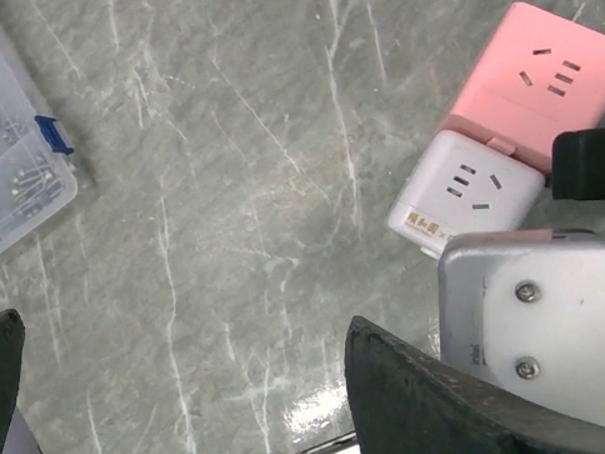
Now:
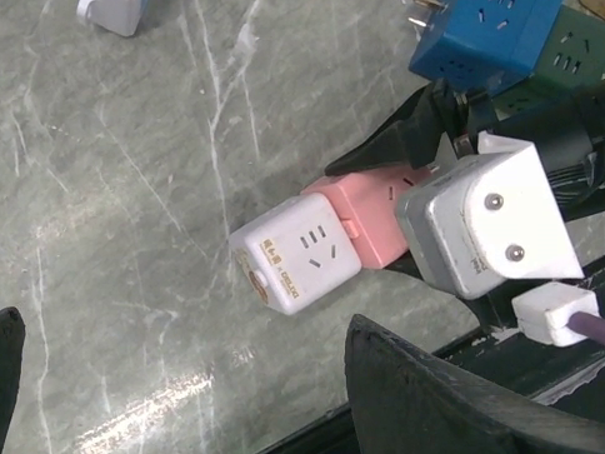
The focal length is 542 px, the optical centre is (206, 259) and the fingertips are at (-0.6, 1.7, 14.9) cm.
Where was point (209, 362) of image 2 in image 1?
[334, 313]
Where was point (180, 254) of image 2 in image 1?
[300, 197]
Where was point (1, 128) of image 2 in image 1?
[126, 84]
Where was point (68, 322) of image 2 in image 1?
[191, 268]
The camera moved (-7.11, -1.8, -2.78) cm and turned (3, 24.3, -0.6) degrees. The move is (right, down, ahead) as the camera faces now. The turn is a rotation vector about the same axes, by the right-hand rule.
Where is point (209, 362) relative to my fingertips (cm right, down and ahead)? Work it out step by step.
In image 1: (334, 313)
Lens distortion: small
Corrected for the turn = (334, 313) rotated by (-3, -24.3, 0.6) degrees = (100, 342)
Parallax in x = 100 - 209 = -109 px
Pixels from centre = 100 - 206 = -106 px
Depth = (focal length * move right - pixels from centre * move ahead) / parallax = (542 * (-7.11) - (-106) * (-2.78)) / (-109) = (-3853.62 - 294.68) / (-109) = -4148.3 / (-109) = 38.1 cm
Right of the camera = (x - centre x) * depth / focal length = (209 - 206) * 38.1 / 542 = 0.2 cm
Down from the camera = (y - centre y) * depth / focal length = (362 - 259) * 38.1 / 542 = 7.2 cm
Offset = (right, down, depth) - fingertips = (0.2, 7.2, 38.1) - (-0.6, 1.7, 14.9) = (0.8, 5.5, 23.2) cm
Between the fingers? no
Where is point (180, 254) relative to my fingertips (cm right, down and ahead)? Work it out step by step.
In image 1: (300, 197)
Lens distortion: small
Corrected for the turn = (300, 197) rotated by (-3, -24.3, 0.6) degrees = (67, 225)
Parallax in x = 67 - 180 = -113 px
Pixels from centre = 67 - 206 = -139 px
Depth = (focal length * move right - pixels from centre * move ahead) / parallax = (542 * (-7.11) - (-139) * (-2.78)) / (-113) = (-3853.62 - 386.42) / (-113) = -4240.04 / (-113) = 37.5 cm
Right of the camera = (x - centre x) * depth / focal length = (180 - 206) * 37.5 / 542 = -1.8 cm
Down from the camera = (y - centre y) * depth / focal length = (254 - 259) * 37.5 / 542 = -0.3 cm
Offset = (right, down, depth) - fingertips = (-1.8, -0.3, 37.5) - (-0.6, 1.7, 14.9) = (-1.2, -2.0, 22.6) cm
Between the fingers? no
